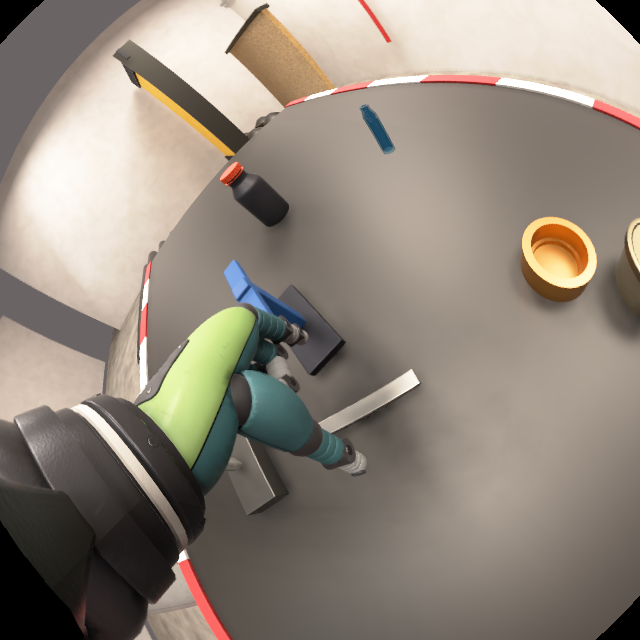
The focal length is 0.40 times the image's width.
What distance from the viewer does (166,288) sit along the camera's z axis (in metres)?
0.76

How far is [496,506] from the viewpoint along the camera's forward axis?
13.2 cm

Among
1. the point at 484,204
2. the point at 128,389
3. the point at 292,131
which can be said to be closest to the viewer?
the point at 484,204

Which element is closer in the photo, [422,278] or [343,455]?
[343,455]

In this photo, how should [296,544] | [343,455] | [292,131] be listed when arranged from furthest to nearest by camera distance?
[292,131] > [296,544] > [343,455]

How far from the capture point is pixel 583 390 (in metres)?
0.12

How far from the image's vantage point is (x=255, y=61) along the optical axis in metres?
2.25

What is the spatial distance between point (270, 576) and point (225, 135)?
13.127 ft

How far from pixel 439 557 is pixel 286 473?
0.19 m

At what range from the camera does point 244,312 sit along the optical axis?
12.8cm

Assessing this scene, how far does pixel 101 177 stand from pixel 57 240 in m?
1.68

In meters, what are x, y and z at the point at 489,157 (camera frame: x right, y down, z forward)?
(0.241, -0.231, 0.253)

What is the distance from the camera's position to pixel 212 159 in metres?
4.25

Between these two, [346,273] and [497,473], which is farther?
[346,273]

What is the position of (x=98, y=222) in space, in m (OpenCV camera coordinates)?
(-4.594, -2.022, 3.582)

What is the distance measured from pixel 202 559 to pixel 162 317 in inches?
25.68

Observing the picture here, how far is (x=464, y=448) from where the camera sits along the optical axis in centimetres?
17.1

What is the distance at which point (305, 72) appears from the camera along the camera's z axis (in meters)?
2.08

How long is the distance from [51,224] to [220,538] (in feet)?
21.13

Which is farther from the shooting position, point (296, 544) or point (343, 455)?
point (296, 544)

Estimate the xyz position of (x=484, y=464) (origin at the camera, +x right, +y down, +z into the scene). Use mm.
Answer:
(136, 119, 155)

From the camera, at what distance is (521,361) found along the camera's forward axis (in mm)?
169

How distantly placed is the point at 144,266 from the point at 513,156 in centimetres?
579.1
